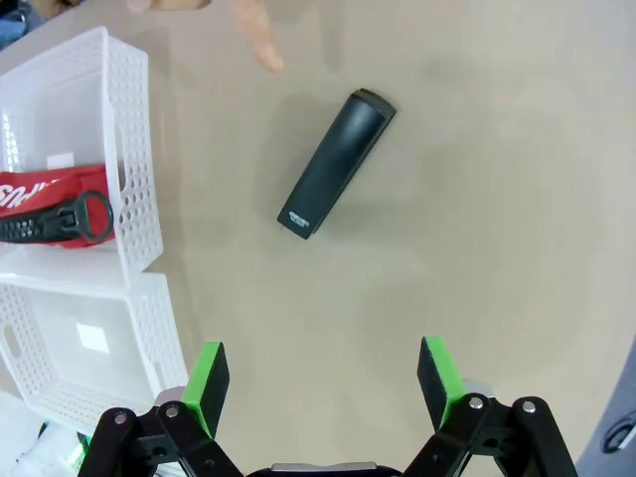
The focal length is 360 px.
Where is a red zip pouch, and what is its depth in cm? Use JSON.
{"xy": [41, 195], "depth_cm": 23.6}
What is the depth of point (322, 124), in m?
0.27
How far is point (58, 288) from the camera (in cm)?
27.8
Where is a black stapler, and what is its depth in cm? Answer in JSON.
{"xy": [337, 163], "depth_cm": 23.0}
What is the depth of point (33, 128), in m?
0.31
